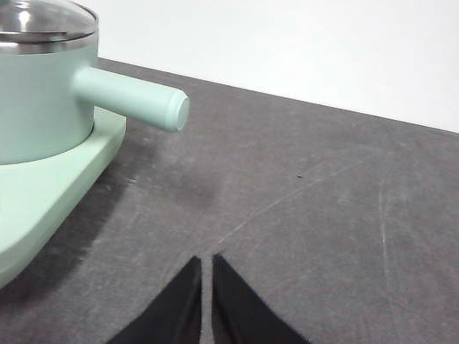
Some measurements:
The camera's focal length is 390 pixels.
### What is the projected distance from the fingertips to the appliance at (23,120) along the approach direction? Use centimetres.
16.3

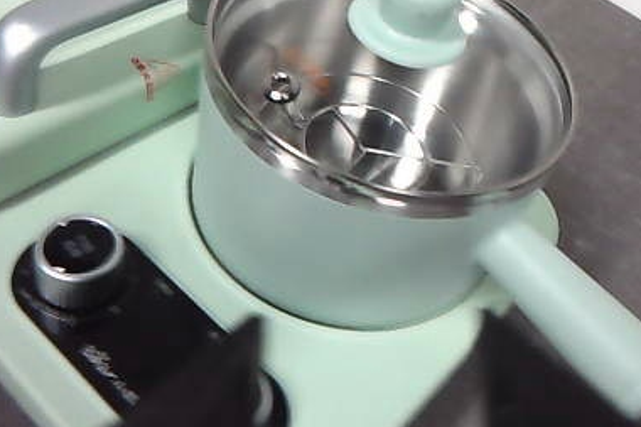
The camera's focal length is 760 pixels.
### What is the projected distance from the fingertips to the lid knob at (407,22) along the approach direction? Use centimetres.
18.3

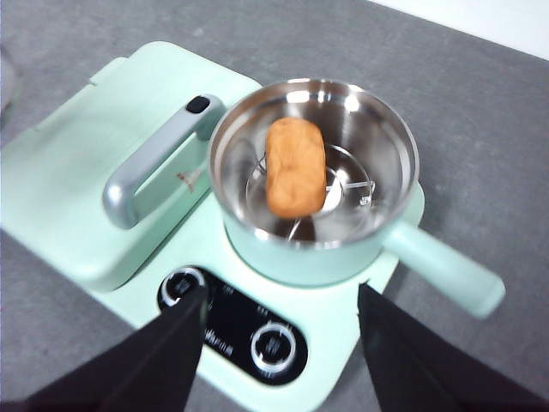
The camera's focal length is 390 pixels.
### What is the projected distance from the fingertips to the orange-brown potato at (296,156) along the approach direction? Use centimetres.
18.3

